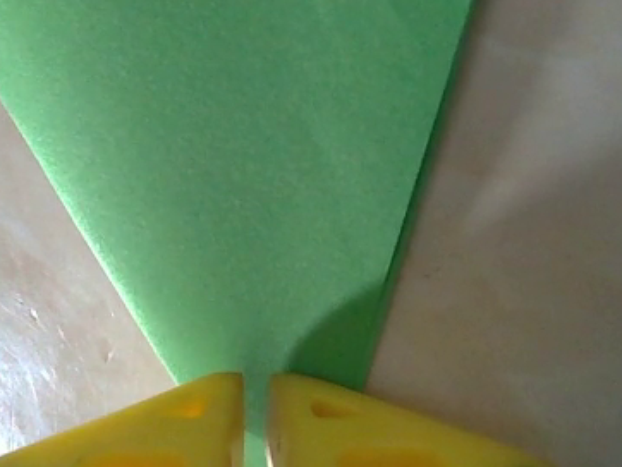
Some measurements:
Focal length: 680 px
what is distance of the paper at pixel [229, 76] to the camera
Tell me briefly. The camera is 0.079 m from the paper at pixel [229, 76].
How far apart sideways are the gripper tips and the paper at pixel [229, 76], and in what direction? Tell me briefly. Estimate: 0.005 m left.
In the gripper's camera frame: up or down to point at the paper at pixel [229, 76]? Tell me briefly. Move up in the image.
